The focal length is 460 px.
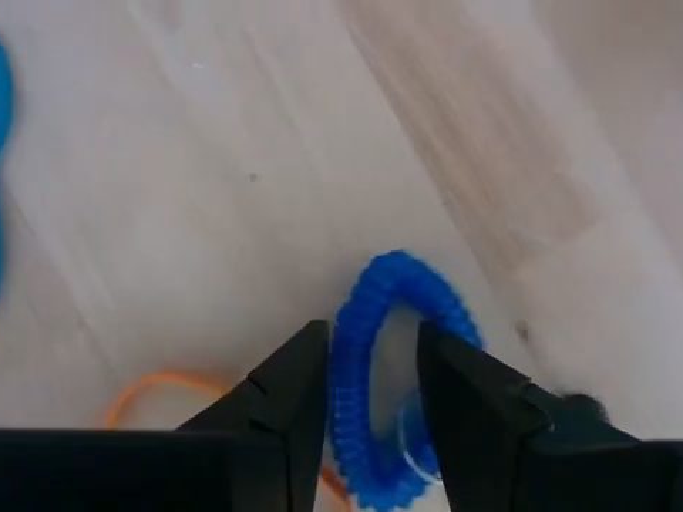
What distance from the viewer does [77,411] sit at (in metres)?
0.11

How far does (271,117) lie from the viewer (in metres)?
0.12

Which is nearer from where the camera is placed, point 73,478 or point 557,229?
point 73,478

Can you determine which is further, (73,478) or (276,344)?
(276,344)

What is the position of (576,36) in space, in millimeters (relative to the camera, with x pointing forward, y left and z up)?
(126, -64, 60)

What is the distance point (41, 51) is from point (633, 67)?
156mm

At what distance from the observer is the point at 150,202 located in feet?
0.38

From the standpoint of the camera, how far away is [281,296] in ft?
0.38

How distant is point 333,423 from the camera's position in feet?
0.36

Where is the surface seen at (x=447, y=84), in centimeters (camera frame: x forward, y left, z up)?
(12.2, -2.8, 4.5)

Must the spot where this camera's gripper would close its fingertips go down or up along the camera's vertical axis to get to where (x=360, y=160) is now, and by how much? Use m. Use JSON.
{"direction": "up", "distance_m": 0.045}

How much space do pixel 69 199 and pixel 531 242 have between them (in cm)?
12.0

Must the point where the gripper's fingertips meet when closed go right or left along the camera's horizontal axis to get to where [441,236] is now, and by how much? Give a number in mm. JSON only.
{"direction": "right", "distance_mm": 19}

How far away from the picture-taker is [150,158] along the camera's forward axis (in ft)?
0.38

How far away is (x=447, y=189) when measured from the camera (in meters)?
0.12

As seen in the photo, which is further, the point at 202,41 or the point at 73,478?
the point at 202,41

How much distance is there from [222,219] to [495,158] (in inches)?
2.88

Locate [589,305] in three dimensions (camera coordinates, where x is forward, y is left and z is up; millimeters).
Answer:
(124, -66, -13)

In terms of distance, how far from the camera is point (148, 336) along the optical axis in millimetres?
114

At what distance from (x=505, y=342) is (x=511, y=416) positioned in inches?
2.39

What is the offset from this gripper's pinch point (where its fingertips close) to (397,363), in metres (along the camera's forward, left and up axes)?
(0.006, -0.007, -0.007)

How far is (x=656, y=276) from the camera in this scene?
4.98 inches

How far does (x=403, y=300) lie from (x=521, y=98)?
2.48 inches

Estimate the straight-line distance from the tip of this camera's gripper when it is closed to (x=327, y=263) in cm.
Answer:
2.3

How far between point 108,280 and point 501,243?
101 mm
